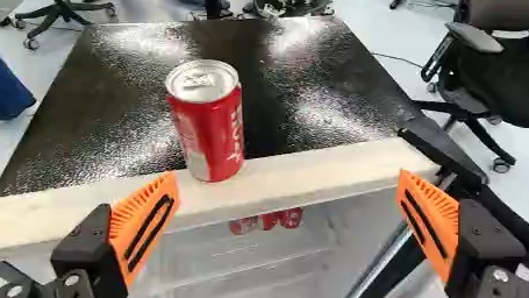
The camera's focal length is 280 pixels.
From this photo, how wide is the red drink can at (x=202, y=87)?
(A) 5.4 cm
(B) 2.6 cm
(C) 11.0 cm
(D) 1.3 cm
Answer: (A) 5.4 cm
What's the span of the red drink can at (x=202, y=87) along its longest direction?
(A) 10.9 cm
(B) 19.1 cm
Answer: (A) 10.9 cm
